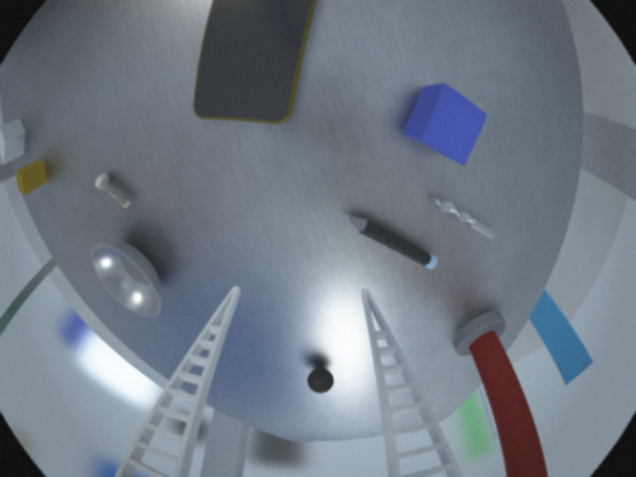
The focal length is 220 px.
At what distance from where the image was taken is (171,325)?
259 mm

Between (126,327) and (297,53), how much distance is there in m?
0.474

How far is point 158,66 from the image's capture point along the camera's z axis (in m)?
0.100

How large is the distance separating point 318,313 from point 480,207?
0.620 ft

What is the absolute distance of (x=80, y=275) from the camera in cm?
22.2

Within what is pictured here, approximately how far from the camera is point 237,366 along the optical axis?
31.0cm

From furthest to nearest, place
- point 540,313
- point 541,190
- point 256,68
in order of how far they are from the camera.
point 540,313 > point 541,190 > point 256,68

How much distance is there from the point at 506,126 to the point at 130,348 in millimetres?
700

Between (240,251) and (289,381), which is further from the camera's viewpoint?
(289,381)

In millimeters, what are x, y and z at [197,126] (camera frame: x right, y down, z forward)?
(-85, -79, 130)

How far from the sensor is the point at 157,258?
194 millimetres

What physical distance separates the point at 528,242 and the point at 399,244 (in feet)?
0.584

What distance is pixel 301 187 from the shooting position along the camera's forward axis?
0.510 feet

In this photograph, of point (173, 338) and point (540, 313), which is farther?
point (540, 313)

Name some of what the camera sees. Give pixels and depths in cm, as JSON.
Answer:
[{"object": "phone", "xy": [251, 60], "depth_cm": 10.2}, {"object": "ball", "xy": [320, 381], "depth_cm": 26.8}, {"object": "bowl", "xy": [128, 277], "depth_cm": 20.4}, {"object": "block", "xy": [445, 122], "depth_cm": 9.9}, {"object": "bolt", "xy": [110, 189], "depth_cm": 14.1}, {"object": "marker", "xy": [393, 240], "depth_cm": 16.4}]

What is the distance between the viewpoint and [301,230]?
0.571ft

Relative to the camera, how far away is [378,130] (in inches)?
5.24

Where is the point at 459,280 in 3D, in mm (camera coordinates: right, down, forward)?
(151, 45, 204)
